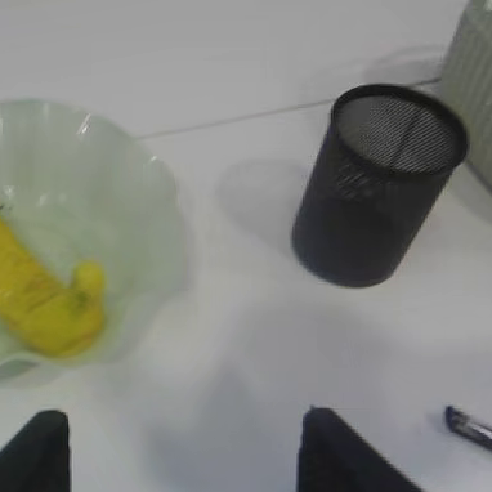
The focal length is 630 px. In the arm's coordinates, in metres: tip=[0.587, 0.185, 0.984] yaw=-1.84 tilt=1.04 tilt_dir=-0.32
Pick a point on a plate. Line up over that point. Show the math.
Plate: pixel (147, 192)
Spot straight below the gripper: below the image
Error right in the image ≈ -0.006 m
Error up in the image ≈ 0.258 m
Image right, in the arm's axes = (cos(yaw), sin(yaw)) = (cos(-1.84), sin(-1.84)) = (-0.266, -0.964)
Image up, in the arm's axes = (-sin(yaw), cos(yaw)) = (0.964, -0.266)
Move = error right · image right + error up · image up = -0.006 · (-0.266, -0.964) + 0.258 · (0.964, -0.266) = (0.250, -0.063) m
Target = tip + move = (0.587, 0.185) + (0.250, -0.063) = (0.837, 0.122) m
Length of the move = √(0.250² + (-0.063)²) = 0.258 m
Lined up already (within 0.02 m)? 0.258 ≥ 0.02, so no
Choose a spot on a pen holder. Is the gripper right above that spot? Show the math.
Pen holder: pixel (378, 182)
Spot straight below the gripper: below the image
Error right in the image ≈ 0.126 m
Error up in the image ≈ 0.230 m
Image right, in the arm's axes = (cos(yaw), sin(yaw)) = (cos(-1.84), sin(-1.84)) = (-0.266, -0.964)
Image up, in the arm's axes = (-sin(yaw), cos(yaw)) = (0.964, -0.266)
Move = error right · image right + error up · image up = 0.126 · (-0.266, -0.964) + 0.230 · (0.964, -0.266) = (0.188, -0.183) m
Target = tip + move = (0.587, 0.185) + (0.188, -0.183) = (0.775, 0.002) m
Length of the move = √(0.188² + (-0.183)²) = 0.262 m
Lined up (within 0.02 m)? 0.262 ≥ 0.02, so no
